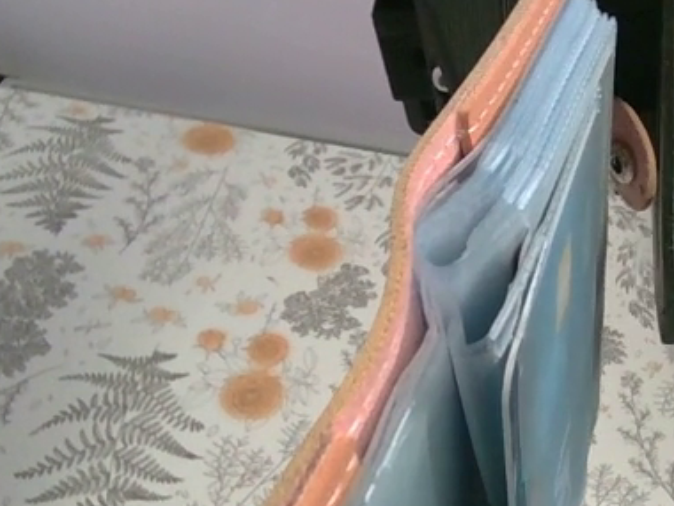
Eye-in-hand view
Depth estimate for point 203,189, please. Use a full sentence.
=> The distance from the camera to point 203,189 is 69.0 centimeters.
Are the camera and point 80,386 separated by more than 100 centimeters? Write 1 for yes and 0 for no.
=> 0
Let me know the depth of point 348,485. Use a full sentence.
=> From the lens, point 348,485 is about 7.4 centimeters away.
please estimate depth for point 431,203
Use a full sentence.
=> The picture puts point 431,203 at a depth of 8.6 centimeters.
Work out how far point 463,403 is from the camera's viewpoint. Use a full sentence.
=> Point 463,403 lies at roughly 8.9 centimeters from the camera.
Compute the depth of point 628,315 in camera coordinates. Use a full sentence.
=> Relative to the camera, point 628,315 sits at a depth of 59.2 centimeters.
